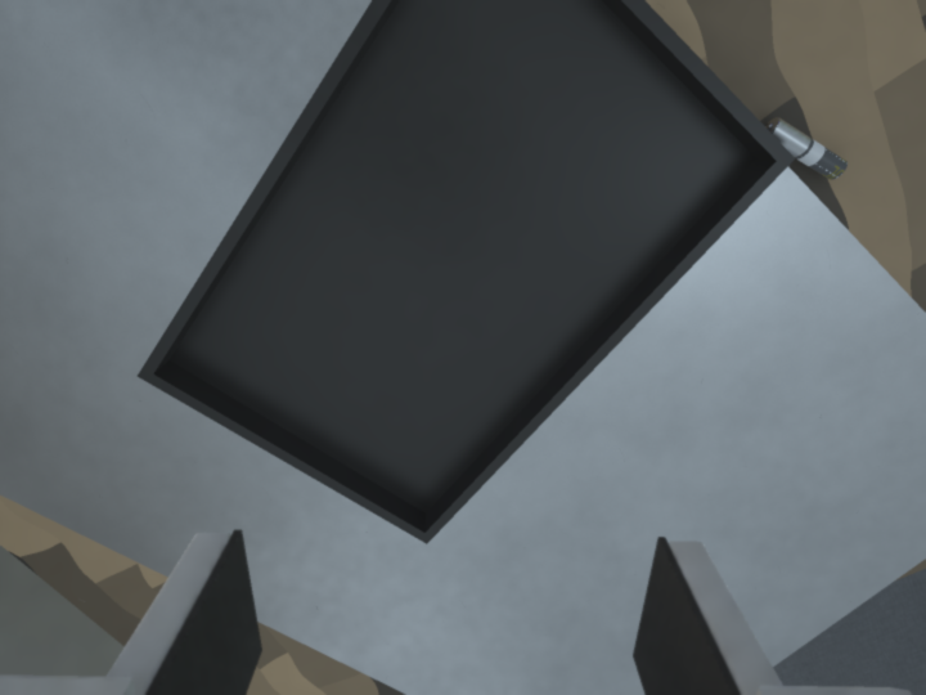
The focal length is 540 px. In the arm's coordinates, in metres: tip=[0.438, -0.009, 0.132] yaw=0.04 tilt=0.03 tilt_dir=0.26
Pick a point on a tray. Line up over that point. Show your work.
Tray: pixel (459, 241)
Spot straight below the gripper: (444, 251)
Offset right in the picture: about 0.008 m
Offset up in the picture: about 0.006 m
Picture right, in the arm's axes = (cos(yaw), sin(yaw)) = (cos(0.04), sin(0.04)) = (0.999, 0.040)
Picture up, in the arm's axes = (-sin(yaw), cos(yaw)) = (-0.040, 0.999)
Move = offset right * picture right + offset up * picture up = 0.008 * (0.999, 0.040) + 0.006 * (-0.040, 0.999) = (0.008, 0.006) m
Target = tip + move = (0.438, -0.009) + (0.008, 0.006) = (0.446, -0.003) m
Length of the move = sqrt(0.008^2 + 0.006^2) = 0.010 m
Lined up to begin with (within 0.02 m)? 0.010 < 0.02, so yes
